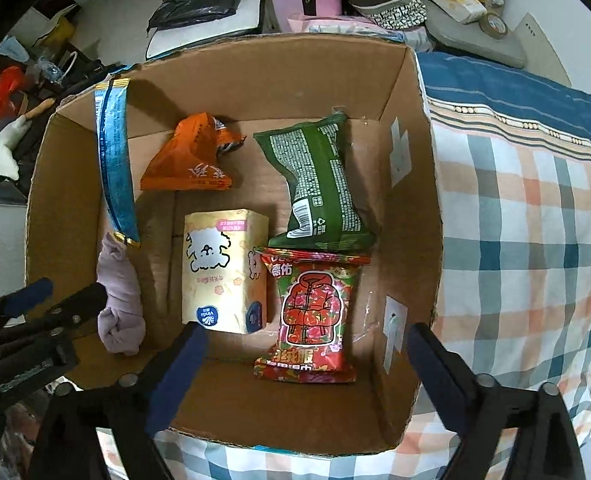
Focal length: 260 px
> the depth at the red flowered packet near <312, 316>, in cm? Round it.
19 centimeters
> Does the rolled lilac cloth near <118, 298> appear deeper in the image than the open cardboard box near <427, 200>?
Yes
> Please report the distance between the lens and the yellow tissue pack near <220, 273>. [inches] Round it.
7 inches
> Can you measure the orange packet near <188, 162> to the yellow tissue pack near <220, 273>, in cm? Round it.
9 centimeters
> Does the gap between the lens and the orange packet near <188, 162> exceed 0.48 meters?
No
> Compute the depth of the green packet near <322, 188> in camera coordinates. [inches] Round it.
7 inches
